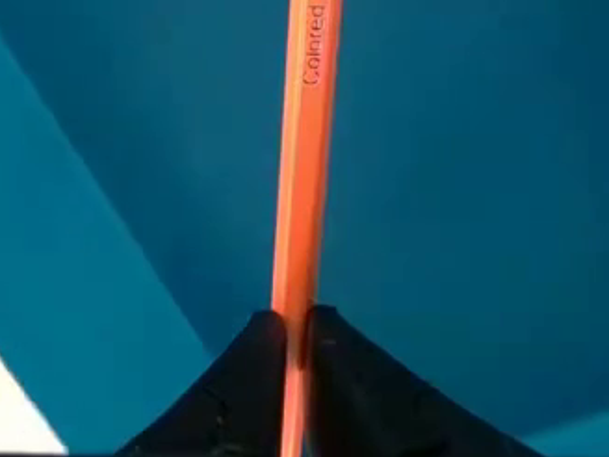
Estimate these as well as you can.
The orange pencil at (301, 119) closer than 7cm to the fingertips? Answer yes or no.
yes
